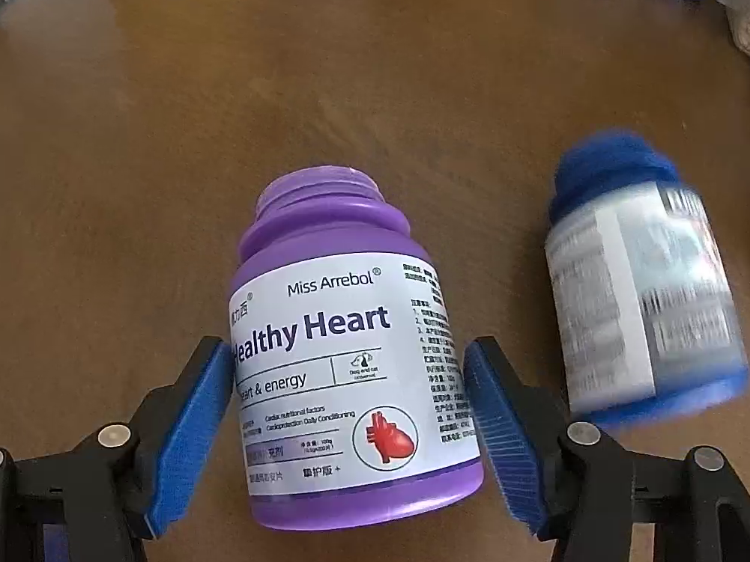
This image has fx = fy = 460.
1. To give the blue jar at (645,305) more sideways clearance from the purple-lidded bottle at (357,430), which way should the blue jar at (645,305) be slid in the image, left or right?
right
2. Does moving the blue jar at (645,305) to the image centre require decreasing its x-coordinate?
yes
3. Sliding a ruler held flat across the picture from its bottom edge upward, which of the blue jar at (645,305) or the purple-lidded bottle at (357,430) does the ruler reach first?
the purple-lidded bottle
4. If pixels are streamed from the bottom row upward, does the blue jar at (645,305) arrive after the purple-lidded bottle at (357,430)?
yes
